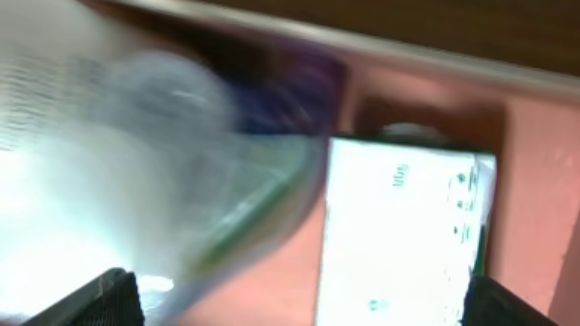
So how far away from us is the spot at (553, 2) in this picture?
About 174mm.
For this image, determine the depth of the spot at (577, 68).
It's 173mm away.
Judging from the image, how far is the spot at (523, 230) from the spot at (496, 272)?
Straight line: 19mm.
